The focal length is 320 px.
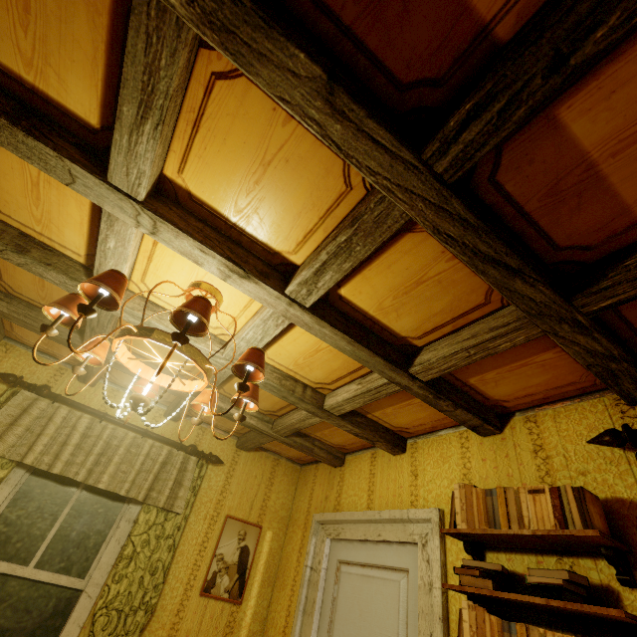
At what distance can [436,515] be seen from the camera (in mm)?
2145

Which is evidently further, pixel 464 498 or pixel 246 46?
pixel 464 498

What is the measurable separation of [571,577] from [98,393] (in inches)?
145

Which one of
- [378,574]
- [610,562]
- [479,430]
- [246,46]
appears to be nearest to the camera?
[246,46]

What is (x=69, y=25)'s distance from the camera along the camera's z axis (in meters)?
1.01

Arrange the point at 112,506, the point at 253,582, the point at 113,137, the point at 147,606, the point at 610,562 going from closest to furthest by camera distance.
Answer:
1. the point at 113,137
2. the point at 610,562
3. the point at 147,606
4. the point at 112,506
5. the point at 253,582

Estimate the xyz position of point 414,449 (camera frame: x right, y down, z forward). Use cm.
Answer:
(80, 109, 265)

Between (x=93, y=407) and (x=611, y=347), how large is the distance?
3.86 meters

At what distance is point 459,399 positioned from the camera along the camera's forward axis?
201 centimetres

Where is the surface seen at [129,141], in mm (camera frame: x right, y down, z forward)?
(-673, -630, 1136)

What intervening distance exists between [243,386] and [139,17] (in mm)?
1220

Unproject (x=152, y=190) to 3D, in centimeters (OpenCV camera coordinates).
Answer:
(-71, -55, 137)

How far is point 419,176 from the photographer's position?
1.01 meters

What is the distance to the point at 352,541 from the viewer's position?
275cm

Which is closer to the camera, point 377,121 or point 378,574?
point 377,121

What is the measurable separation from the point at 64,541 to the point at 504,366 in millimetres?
3576

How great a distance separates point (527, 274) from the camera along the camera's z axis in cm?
119

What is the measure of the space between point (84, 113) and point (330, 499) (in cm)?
341

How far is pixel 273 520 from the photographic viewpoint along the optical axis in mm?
3496

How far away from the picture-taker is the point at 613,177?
3.33ft

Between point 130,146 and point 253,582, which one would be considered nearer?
point 130,146

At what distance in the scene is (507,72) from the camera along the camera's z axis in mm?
795

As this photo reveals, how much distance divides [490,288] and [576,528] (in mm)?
1113
